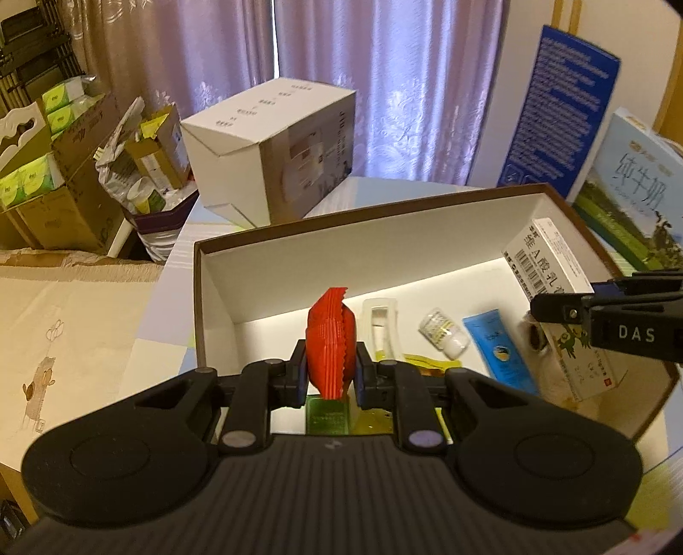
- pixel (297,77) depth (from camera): 1073 mm
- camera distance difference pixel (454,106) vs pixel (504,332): 810 mm
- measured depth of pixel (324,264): 265 mm
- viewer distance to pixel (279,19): 868 mm
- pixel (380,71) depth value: 1032 mm
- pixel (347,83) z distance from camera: 1082 mm
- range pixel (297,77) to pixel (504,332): 1175 mm
